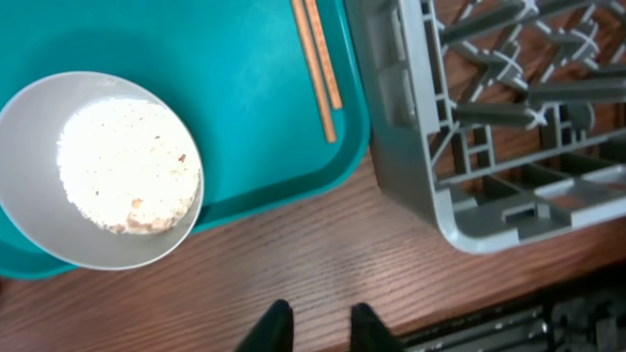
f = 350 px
Only counting the approach direction, the pale grey bowl @ <39, 108> is forward of the fingertip plane by 5.2 inches.
For alignment with the pale grey bowl @ <39, 108>, the direction of travel is left.
